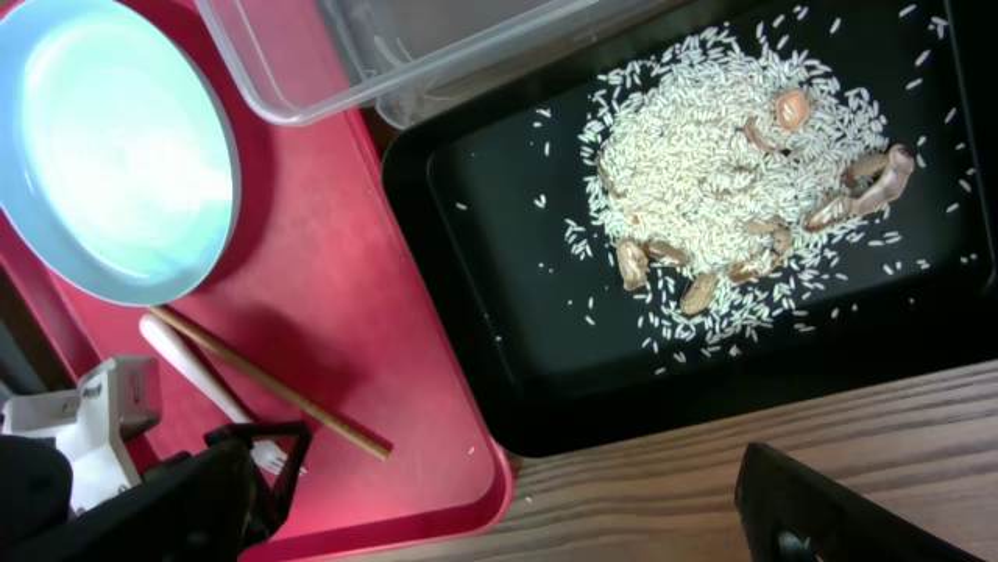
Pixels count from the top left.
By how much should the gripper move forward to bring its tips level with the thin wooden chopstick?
about 23.0 cm
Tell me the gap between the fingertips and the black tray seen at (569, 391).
about 21.5 cm
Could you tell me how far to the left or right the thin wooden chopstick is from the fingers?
left by 22.8 cm
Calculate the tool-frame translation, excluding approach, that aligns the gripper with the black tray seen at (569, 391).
right by 4.4 cm / down by 11.5 cm
